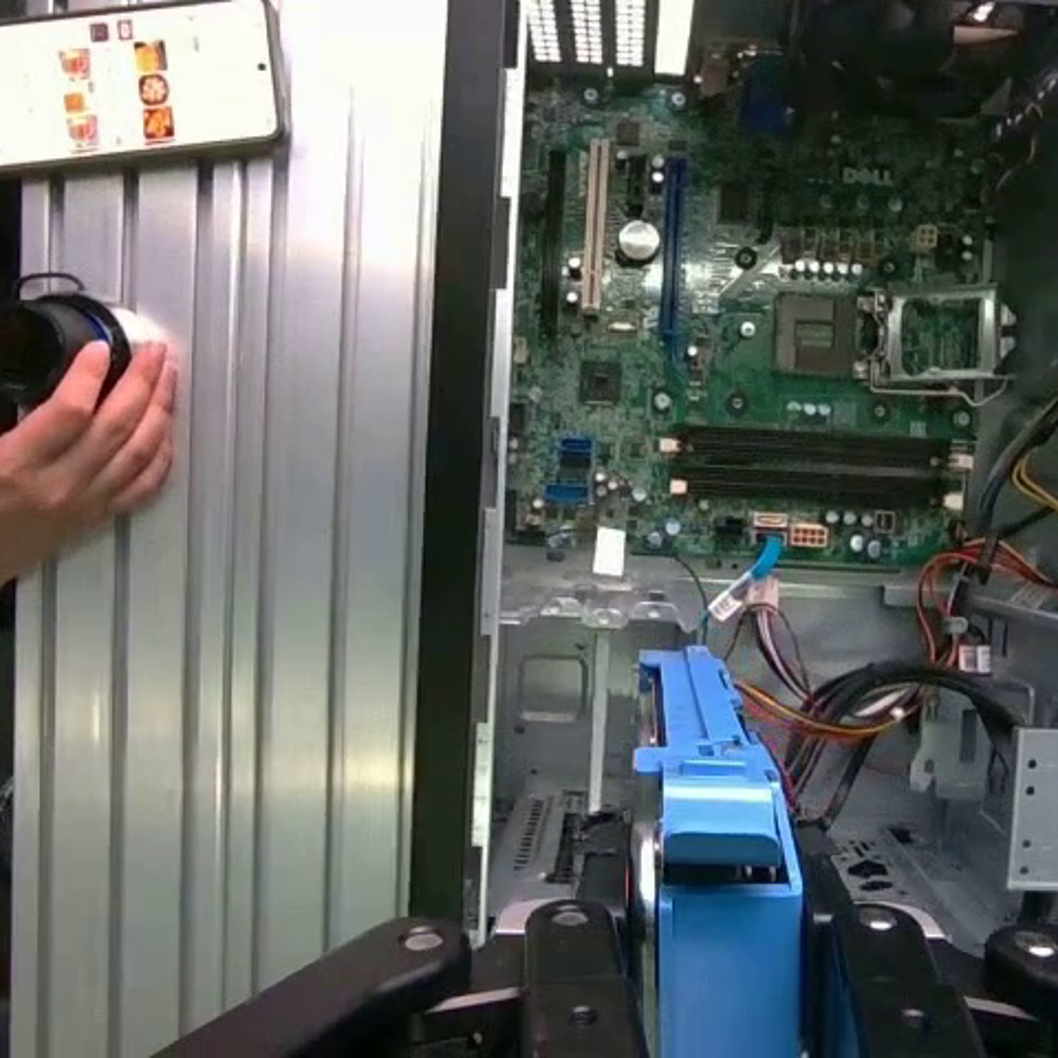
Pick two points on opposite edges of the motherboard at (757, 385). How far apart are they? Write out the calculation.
True span ≈ 22.8 cm
Endpoints: (749, 553), (770, 115)
Span in pixels = √((770 - 749)² + (553 - 115)²) = 439 px
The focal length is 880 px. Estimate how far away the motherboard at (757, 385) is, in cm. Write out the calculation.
Depth = focal length × true span / span in pixels = 880 × 22.8 / 439 = 45.7 cm
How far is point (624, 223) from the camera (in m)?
0.450
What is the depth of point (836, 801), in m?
0.472
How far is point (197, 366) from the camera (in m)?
0.470
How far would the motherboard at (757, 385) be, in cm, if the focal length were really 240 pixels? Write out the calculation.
Depth = focal length × true span / span in pixels = 240 × 22.8 / 439 = 12.5 cm
